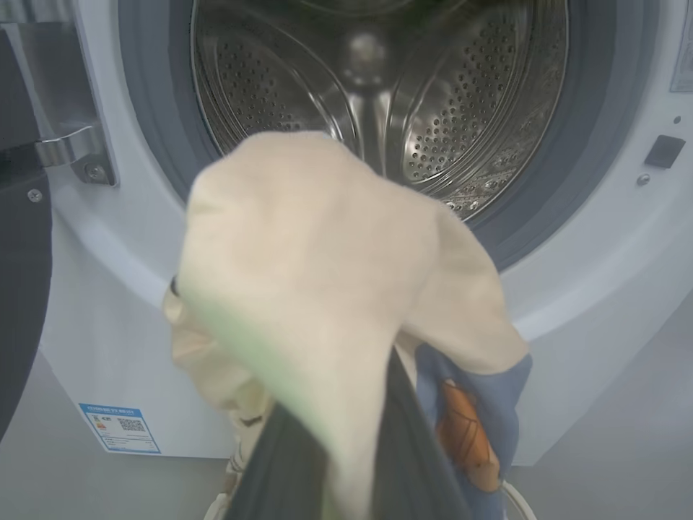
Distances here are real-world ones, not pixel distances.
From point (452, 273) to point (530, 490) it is 53 cm.
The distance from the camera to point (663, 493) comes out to 49 cm.
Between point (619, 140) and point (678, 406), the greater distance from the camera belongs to point (678, 406).
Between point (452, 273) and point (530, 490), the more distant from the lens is point (530, 490).
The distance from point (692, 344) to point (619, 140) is 90 cm.
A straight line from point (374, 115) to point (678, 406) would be 79 cm long.
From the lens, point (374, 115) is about 58 cm away.
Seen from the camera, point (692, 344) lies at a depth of 80 cm.
